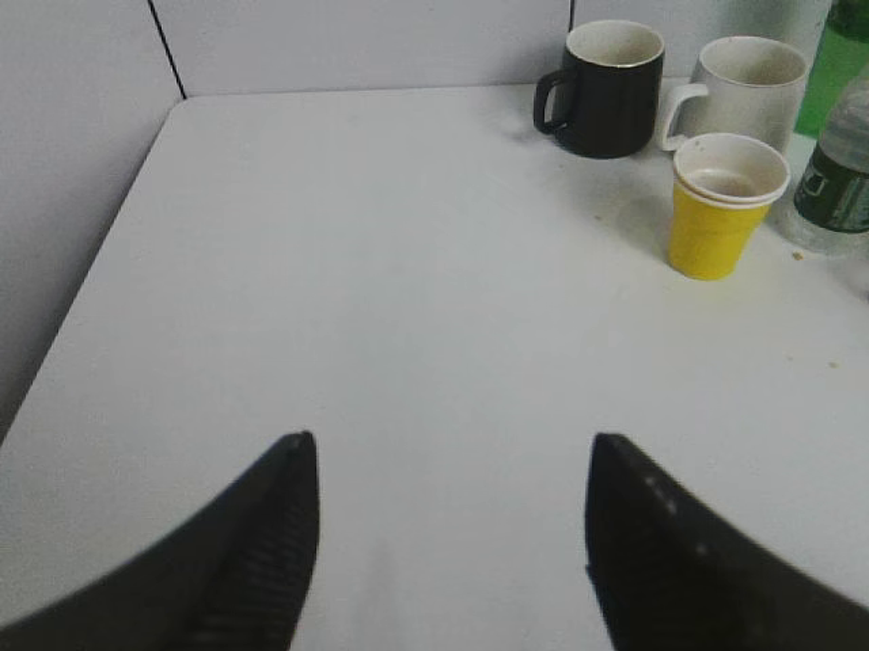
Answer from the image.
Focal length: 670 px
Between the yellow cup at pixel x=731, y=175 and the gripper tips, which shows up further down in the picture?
The gripper tips are further down in the picture.
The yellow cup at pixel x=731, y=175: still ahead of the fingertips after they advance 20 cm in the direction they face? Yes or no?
yes
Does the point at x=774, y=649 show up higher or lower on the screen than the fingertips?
The point at x=774, y=649 is lower in the image.
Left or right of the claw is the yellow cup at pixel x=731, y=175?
Going by the photo, right.
